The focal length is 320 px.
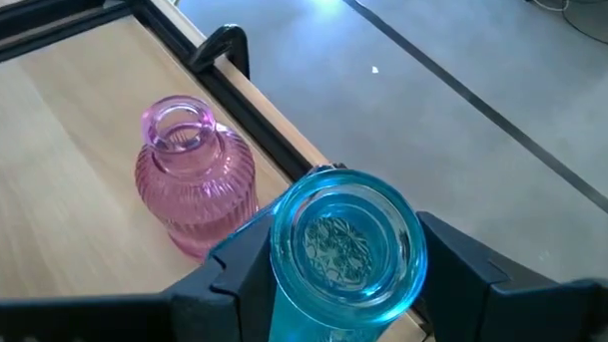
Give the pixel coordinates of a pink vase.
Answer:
[191, 178]

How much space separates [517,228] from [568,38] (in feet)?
4.938

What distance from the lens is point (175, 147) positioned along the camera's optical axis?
0.442 ft

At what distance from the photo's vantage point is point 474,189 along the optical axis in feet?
4.577

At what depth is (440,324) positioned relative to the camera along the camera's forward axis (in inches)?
3.01

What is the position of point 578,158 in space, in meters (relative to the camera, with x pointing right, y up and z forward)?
(1.359, 0.064, 1.552)

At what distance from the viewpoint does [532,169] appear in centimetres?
148.5

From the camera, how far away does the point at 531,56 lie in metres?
1.875

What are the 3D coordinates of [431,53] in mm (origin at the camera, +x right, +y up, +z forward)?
(709, 653, 1777)

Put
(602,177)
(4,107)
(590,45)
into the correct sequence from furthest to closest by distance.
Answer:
(590,45), (602,177), (4,107)

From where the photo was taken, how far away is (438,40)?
1832mm

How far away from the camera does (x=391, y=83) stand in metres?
1.640

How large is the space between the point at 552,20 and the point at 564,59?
0.362 metres

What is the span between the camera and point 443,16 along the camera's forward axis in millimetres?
1944

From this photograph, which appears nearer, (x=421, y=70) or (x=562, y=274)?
(x=562, y=274)

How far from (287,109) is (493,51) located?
4.268ft

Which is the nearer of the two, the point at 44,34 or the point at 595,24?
the point at 44,34

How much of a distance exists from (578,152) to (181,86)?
195.3cm

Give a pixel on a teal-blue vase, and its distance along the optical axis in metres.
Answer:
[347, 242], 0.091 metres
